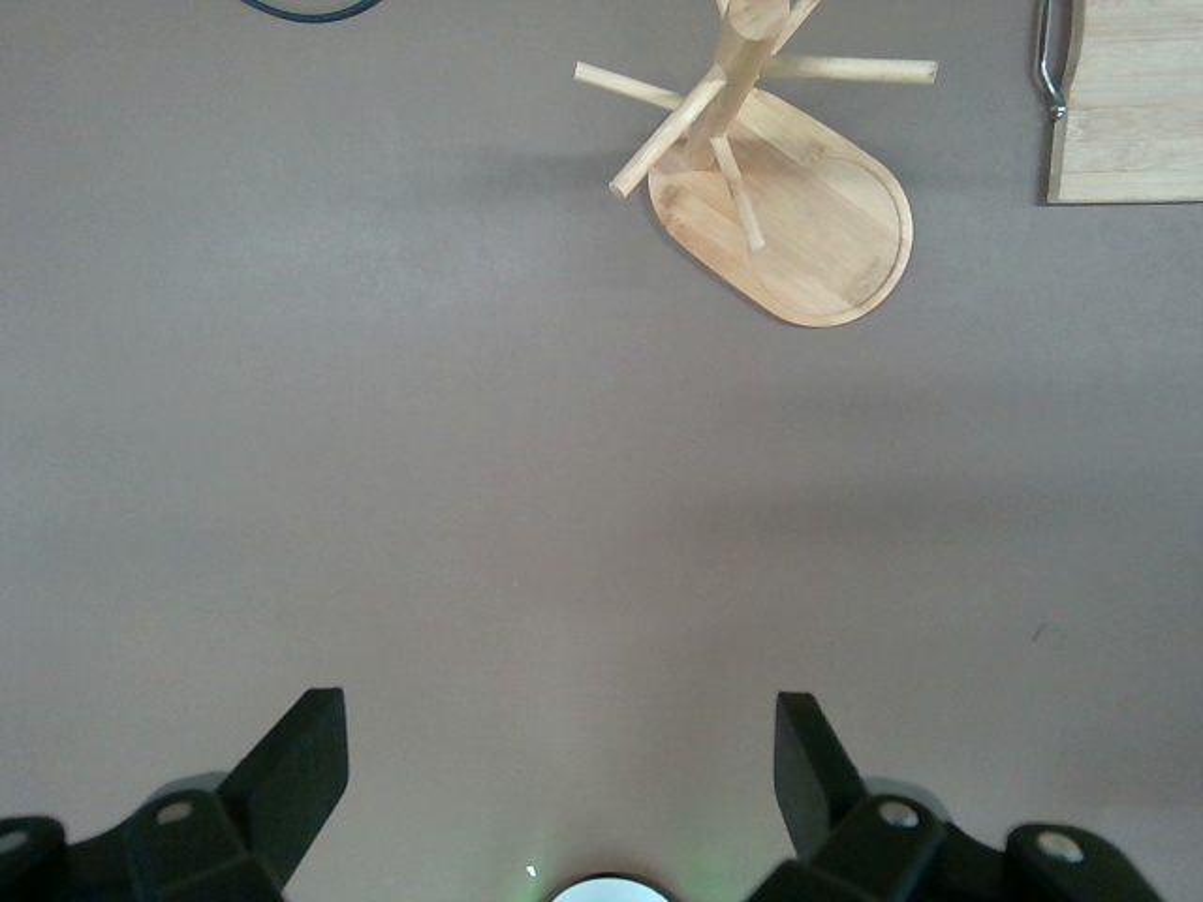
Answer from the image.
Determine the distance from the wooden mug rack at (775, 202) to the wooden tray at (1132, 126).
26.5 centimeters.
